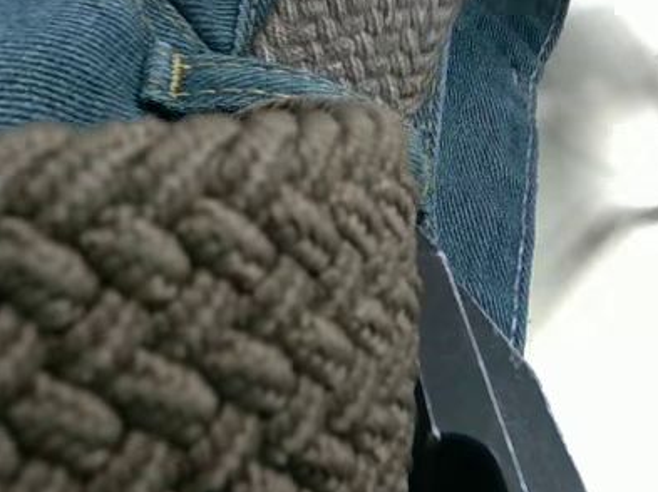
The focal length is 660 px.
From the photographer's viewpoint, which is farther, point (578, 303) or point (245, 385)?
point (578, 303)

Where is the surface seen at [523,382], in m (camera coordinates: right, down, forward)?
(0.019, 0.013, 0.067)

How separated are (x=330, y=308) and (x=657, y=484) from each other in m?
0.15

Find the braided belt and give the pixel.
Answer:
(91, 355)

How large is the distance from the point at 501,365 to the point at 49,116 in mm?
57

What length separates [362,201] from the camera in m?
0.06

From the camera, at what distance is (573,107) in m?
0.21

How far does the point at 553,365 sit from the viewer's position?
16.0cm

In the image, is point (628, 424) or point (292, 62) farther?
point (628, 424)

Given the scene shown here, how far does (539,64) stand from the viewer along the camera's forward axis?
0.570ft

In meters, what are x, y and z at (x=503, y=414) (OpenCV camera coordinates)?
(0.016, 0.015, 0.062)

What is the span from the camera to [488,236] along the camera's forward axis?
131 millimetres

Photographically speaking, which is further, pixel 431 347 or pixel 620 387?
pixel 620 387

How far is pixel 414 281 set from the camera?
65 mm

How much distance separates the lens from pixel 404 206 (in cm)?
6.3

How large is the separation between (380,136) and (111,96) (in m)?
0.04

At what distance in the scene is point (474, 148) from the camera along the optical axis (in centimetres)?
14.1
